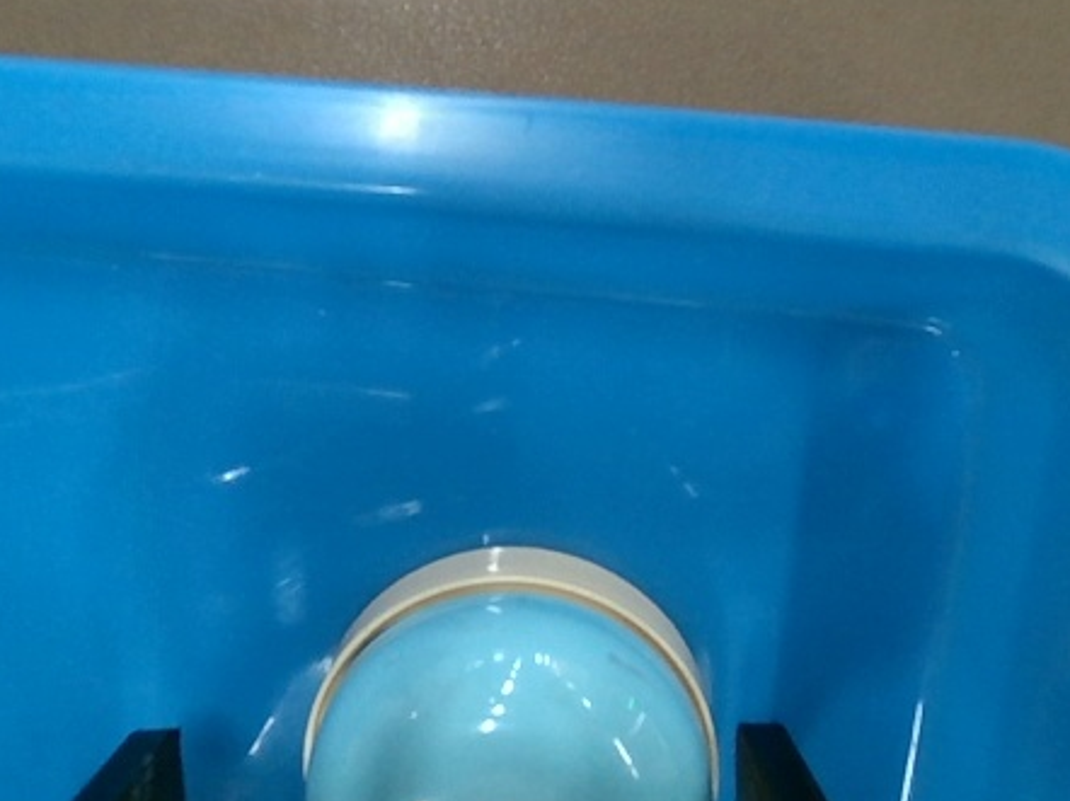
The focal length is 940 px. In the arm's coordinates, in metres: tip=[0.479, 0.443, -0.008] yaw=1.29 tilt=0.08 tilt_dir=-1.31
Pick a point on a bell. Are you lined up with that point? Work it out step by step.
Bell: at (507, 758)
Going straight down, the gripper lands at: (459, 741)
Gap right in the picture ≈ 0.012 m
Gap up in the picture ≈ 0.019 m
Picture right, in the arm's axes = (cos(yaw), sin(yaw)) = (cos(1.29), sin(1.29)) = (0.277, 0.961)
Picture up, in the arm's axes = (-sin(yaw), cos(yaw)) = (-0.961, 0.277)
Move = gap right × picture right + gap up × picture up = 0.012 × (0.277, 0.961) + 0.019 × (-0.961, 0.277) = (-0.015, 0.017) m
Target = tip + move = (0.479, 0.443) + (-0.015, 0.017) = (0.464, 0.460) m
Length of the move = √((-0.015)² + 0.017²) = 0.023 m
Lined up (within 0.02 m)? 0.023 ≥ 0.02, so no
